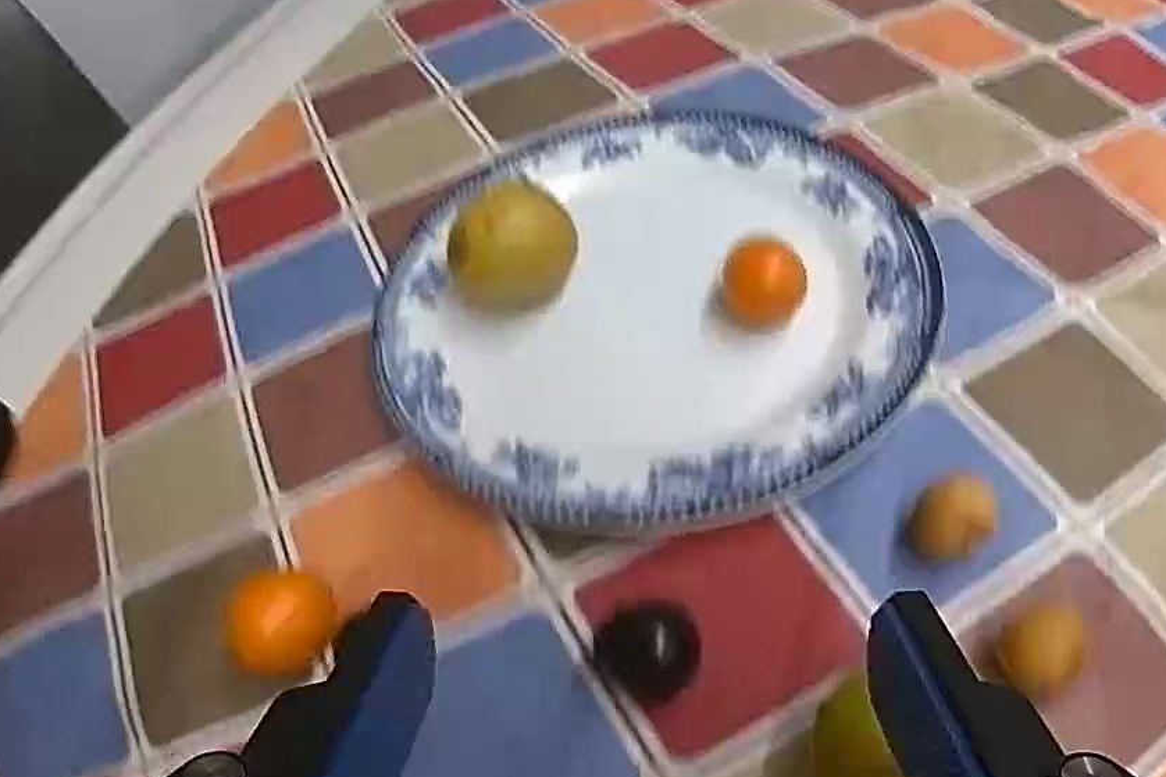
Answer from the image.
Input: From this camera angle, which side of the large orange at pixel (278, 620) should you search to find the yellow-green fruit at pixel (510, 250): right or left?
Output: right
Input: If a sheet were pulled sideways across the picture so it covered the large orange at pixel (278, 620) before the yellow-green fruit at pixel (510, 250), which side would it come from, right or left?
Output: left
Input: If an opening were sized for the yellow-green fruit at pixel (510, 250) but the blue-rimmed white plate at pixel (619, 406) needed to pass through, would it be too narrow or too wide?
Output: too narrow
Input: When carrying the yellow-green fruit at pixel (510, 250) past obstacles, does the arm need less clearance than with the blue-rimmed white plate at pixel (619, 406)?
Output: yes
